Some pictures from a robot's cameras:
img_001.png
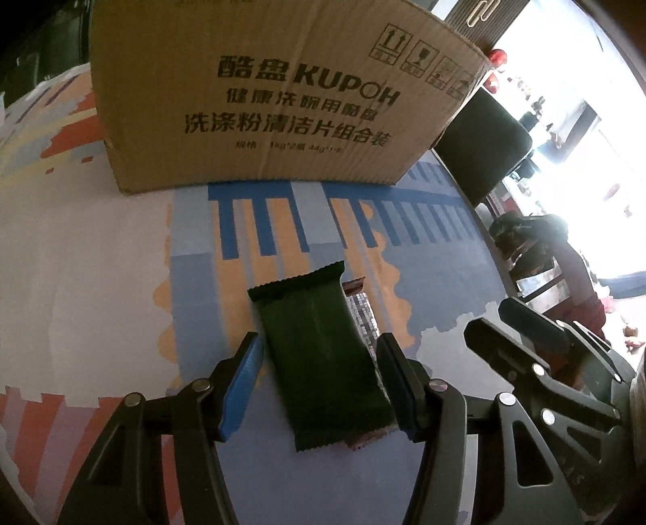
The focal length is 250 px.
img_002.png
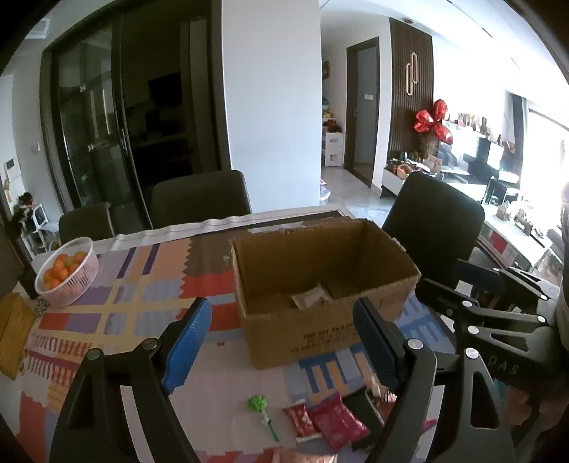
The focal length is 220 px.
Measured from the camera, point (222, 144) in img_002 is 1.21 meters away.
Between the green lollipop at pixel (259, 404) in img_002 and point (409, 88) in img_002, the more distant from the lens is point (409, 88) in img_002.
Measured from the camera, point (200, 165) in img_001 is 0.13 meters away.
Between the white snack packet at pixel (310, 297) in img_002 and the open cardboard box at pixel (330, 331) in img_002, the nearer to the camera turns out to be the open cardboard box.
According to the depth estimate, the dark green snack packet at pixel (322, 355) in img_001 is 0.11 meters from the camera.
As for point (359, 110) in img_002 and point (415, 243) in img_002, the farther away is point (359, 110) in img_002.
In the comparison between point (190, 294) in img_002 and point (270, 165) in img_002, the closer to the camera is point (190, 294) in img_002.
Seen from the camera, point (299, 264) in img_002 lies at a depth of 0.37 meters.
